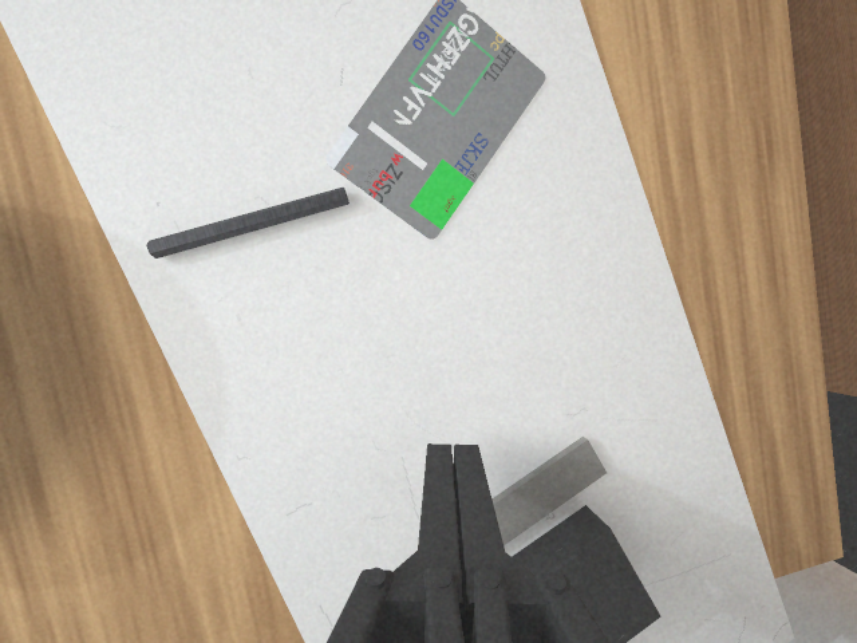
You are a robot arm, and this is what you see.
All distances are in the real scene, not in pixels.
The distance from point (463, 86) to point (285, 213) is 9cm.
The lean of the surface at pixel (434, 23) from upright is 90 degrees.
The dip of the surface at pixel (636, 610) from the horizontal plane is 0 degrees.
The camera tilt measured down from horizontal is 81 degrees.
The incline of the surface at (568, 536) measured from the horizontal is 90 degrees.
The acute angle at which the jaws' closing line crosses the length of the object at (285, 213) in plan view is 19 degrees.
